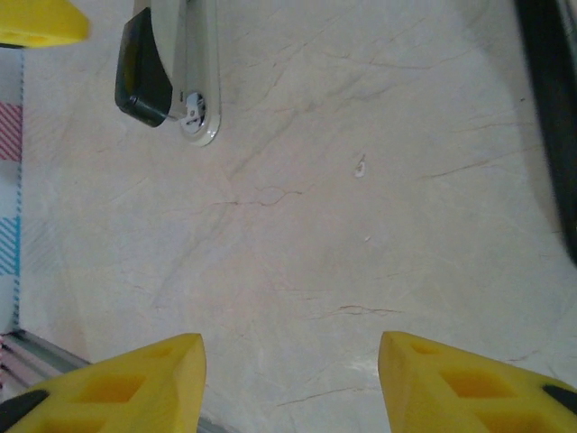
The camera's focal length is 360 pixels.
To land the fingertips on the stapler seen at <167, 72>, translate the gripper 3 inches to the left, 2 inches up and 6 inches forward.
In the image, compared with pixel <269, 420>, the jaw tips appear higher.
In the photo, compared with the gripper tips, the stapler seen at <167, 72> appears higher.
